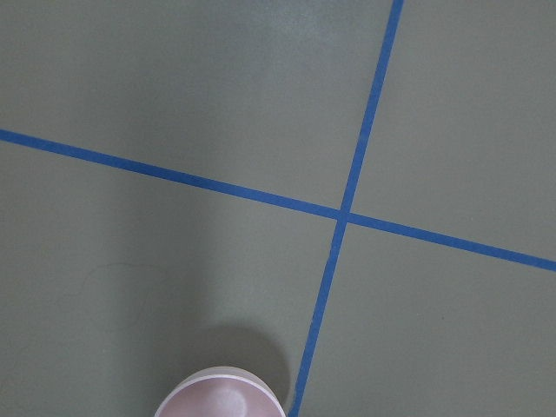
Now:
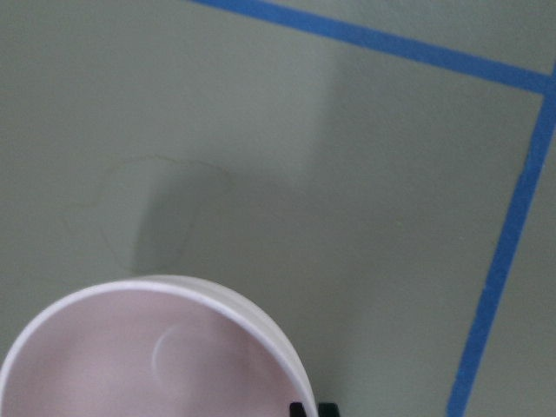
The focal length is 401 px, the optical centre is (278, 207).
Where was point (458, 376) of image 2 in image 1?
[305, 370]
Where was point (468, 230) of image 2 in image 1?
[304, 292]
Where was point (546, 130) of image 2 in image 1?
[340, 238]
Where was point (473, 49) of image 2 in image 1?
[300, 197]
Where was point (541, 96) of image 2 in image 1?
[336, 220]
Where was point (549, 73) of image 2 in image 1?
[339, 208]
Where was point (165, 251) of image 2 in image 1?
[133, 318]
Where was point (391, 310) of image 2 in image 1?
[267, 339]
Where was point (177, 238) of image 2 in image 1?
[140, 310]
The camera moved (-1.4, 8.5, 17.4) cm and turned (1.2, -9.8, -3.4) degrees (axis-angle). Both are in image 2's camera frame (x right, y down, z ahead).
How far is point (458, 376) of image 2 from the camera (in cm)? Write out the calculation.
Match in image 1: (305, 370)
Lens distortion: small
Corrected for the turn = (305, 370) rotated by (-1.2, 9.8, 3.4) degrees = (365, 388)
Disparity in x = 365 - 458 = -93 px
Pixels from centre = 365 - 278 = 87 px
Depth = (focal length × move right - pixels from centre × move ahead) / disparity = (401 × (-1.4) - 87 × 17.4) / (-93) = (-561.4 - 1513.8) / (-93) = -2075.2 / (-93) = 22.3 cm
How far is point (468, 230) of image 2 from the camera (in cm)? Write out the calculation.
Match in image 1: (304, 292)
Lens distortion: small
Corrected for the turn = (304, 292) rotated by (-1.2, 9.8, 3.4) degrees = (369, 307)
Disparity in x = 369 - 468 = -99 px
Pixels from centre = 369 - 278 = 91 px
Depth = (focal length × move right - pixels from centre × move ahead) / disparity = (401 × (-1.4) - 91 × 17.4) / (-99) = (-561.4 - 1583.4) / (-99) = -2144.8 / (-99) = 21.7 cm
